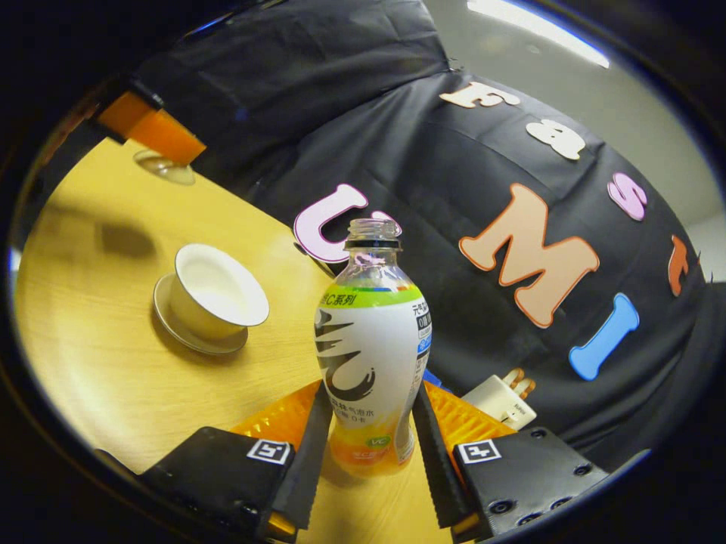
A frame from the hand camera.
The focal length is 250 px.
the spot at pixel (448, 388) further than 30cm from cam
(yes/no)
Yes.

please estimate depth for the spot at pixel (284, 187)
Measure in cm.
85.4cm.

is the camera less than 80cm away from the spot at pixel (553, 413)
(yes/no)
Yes.

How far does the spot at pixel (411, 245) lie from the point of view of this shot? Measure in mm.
685mm.

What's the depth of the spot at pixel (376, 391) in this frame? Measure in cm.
9.1cm.

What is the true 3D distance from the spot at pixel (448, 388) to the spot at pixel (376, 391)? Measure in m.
0.575m.

